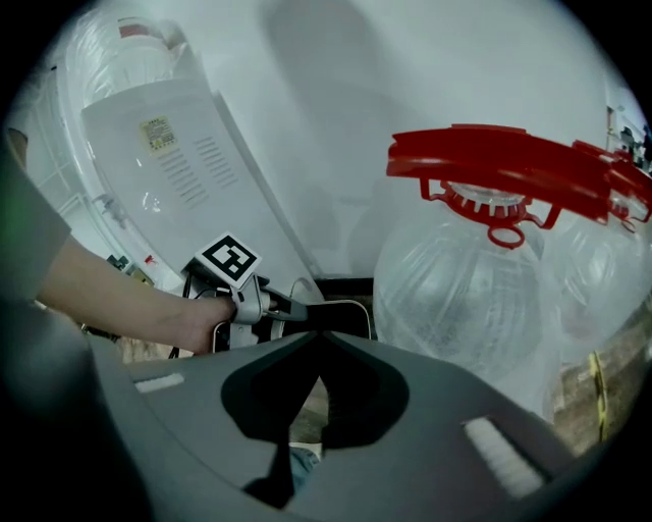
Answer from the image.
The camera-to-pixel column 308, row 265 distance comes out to 55.8 centimetres.
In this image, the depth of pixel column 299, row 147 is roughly 29.1 centimetres.
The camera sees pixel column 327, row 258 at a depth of 52.0 centimetres.
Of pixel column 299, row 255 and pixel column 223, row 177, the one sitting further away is pixel column 299, row 255.
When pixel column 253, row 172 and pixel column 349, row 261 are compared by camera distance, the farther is pixel column 349, row 261.
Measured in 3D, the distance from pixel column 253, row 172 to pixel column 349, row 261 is 38.2 centimetres.
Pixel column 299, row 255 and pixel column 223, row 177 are 31.5 centimetres apart.
